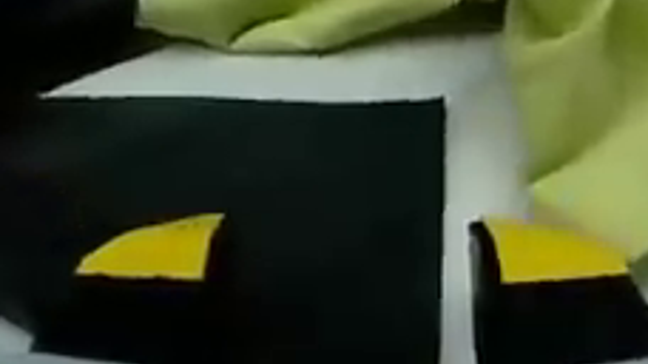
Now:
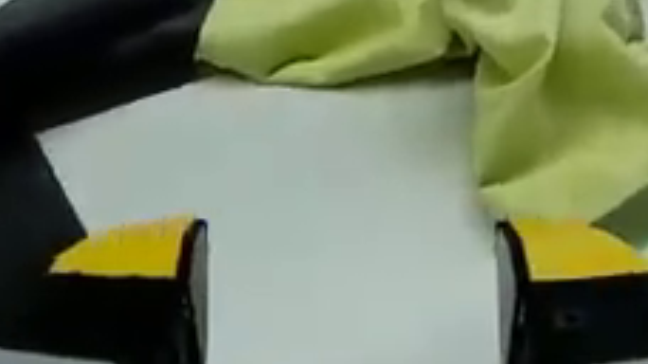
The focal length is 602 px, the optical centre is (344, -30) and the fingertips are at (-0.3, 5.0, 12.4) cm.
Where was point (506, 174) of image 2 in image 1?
[572, 152]
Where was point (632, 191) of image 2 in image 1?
out of view
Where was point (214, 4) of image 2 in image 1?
out of view
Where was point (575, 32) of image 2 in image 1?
out of view
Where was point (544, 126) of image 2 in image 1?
[608, 89]
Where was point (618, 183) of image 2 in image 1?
out of view
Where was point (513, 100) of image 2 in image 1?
[575, 55]
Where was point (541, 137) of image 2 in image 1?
[606, 104]
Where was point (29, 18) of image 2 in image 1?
out of view
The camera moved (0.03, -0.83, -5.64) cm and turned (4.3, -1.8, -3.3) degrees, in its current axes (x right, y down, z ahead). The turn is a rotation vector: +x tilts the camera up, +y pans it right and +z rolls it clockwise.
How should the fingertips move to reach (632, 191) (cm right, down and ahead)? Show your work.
In image 1: out of view, so can't triangulate
Estimated depth ≈ 17.3 cm
Right of the camera ≈ 9.5 cm
Down from the camera ≈ 7.3 cm
Offset = (right, down, depth) - fingertips = (9.5, 7.3, 17.3) - (-0.3, 5.0, 12.4) = (9.8, 2.3, 4.9) cm
Between the fingers? no
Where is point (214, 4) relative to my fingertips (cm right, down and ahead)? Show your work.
In image 1: out of view, so can't triangulate
Estimated depth ≈ 26.2 cm
Right of the camera = (x - centre x) · depth / focal length = (214 - 344) · 26.2 / 602 = -5.7 cm
Down from the camera = (y - centre y) · depth / focal length = (4 - (-30)) · 26.2 / 602 = 1.5 cm
Offset = (right, down, depth) - fingertips = (-5.7, 1.5, 26.2) - (-0.3, 5.0, 12.4) = (-5.4, -3.5, 13.8) cm
Between the fingers? no
